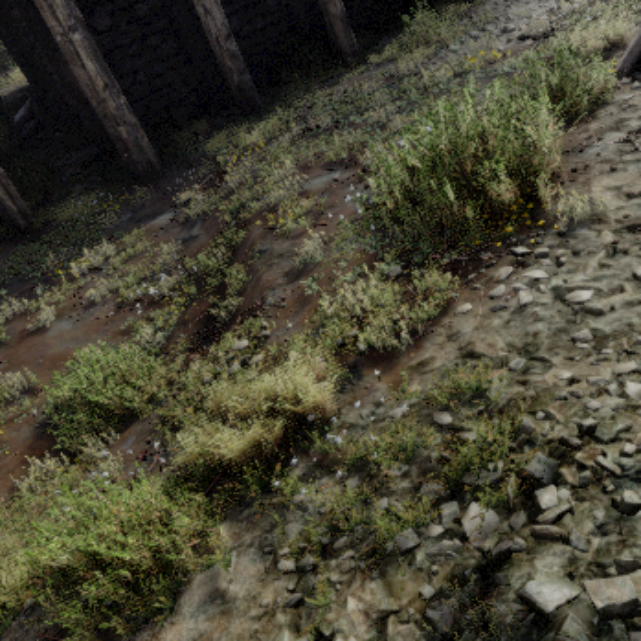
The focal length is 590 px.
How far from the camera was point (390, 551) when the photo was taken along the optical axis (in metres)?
2.69

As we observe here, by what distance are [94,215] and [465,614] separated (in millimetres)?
10375

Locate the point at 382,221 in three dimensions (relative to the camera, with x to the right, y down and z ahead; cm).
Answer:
(65, -93, 585)

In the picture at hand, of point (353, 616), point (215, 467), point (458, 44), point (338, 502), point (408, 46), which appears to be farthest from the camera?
point (408, 46)

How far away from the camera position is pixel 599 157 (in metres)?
5.23

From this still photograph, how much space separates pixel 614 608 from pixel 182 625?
6.74ft

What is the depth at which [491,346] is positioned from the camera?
366cm

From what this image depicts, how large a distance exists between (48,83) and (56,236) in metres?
6.23

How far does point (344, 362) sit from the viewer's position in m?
4.09

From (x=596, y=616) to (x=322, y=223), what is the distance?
5086mm

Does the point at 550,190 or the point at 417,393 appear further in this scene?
the point at 550,190

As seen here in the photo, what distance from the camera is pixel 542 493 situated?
101 inches

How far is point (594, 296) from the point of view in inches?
144

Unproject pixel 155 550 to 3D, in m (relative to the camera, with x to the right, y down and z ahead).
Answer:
(-0.95, 1.36, 3.49)

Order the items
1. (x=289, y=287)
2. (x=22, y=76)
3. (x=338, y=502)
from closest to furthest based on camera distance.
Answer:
(x=338, y=502)
(x=289, y=287)
(x=22, y=76)

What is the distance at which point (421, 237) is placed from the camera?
5311 mm

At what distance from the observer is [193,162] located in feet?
38.6

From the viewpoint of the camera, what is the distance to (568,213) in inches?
176

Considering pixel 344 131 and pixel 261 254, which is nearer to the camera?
pixel 261 254

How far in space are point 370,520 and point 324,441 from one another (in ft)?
2.08

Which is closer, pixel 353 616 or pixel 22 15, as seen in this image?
pixel 353 616

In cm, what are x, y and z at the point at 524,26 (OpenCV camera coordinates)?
(350, -488, 1020)

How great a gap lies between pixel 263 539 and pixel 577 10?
9.41 m
